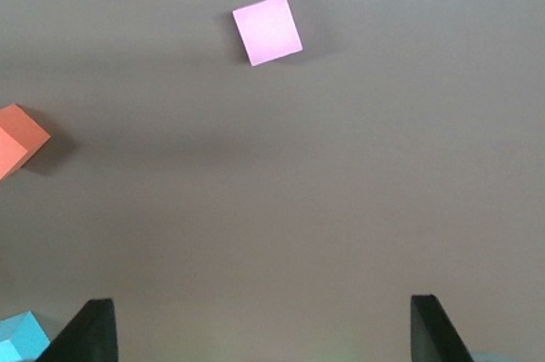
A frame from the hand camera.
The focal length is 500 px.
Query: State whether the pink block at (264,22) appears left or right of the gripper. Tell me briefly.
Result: I'd say left.
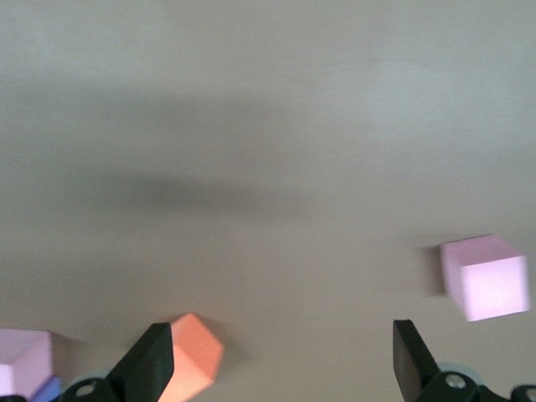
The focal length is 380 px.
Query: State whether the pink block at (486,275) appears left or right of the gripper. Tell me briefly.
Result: I'd say right.
